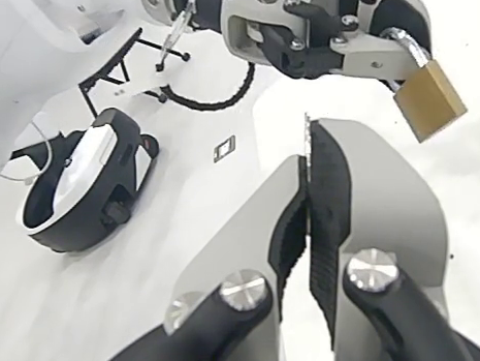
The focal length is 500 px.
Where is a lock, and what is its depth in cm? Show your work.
Position in the image: (427, 97)
Endpoints: (395, 92), (439, 65)
Apparent size = √((439 − 395)² + (92 − 65)²) = 52 px
Physical size ≈ 2.8 cm
Depth = focal length × physical size / apparent size = 500 × 2.8 / 52 = 26.9 cm
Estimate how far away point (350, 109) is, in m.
0.500
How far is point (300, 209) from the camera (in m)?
0.110
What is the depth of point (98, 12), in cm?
34.3
